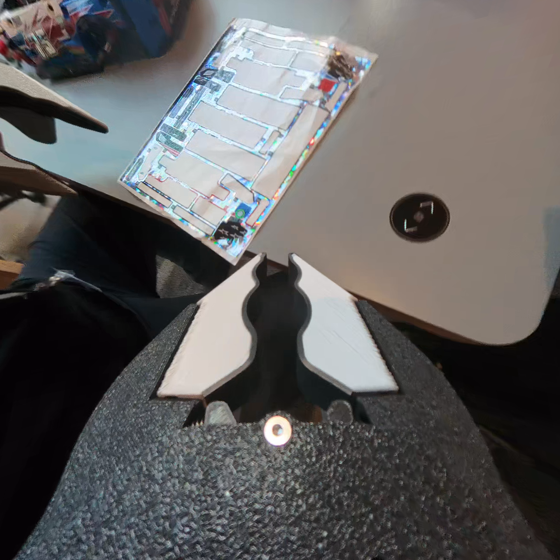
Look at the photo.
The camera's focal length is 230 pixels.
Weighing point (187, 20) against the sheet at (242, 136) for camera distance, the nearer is the sheet at (242, 136).
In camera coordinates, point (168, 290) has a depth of 995 mm.
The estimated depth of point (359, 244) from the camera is 160 mm.
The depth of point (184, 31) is 251 mm.
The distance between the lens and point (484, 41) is 166 mm.
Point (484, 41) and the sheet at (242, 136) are 186 mm apart.
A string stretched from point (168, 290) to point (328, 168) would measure 971 mm.
